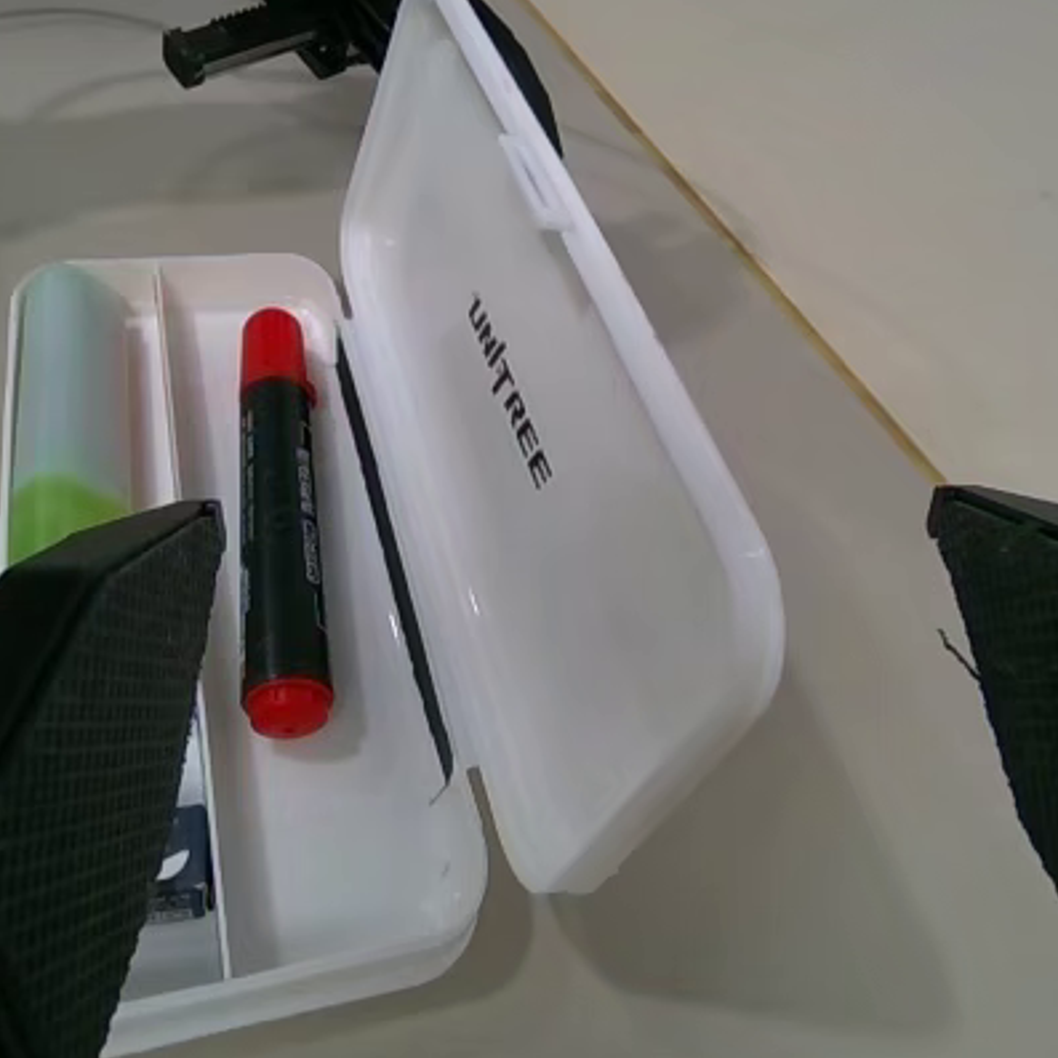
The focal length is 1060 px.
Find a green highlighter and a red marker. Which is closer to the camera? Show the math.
Green highlighter: pixel (73, 401), depth ≈ 22.9 cm
Red marker: pixel (286, 678), depth ≈ 19.8 cm
Compare the depths: 19.8 < 22.9
Answer: red marker
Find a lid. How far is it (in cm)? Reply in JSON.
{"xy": [595, 587], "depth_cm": 16.7}
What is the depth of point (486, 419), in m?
0.21
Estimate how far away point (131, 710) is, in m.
0.08
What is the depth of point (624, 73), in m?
0.45
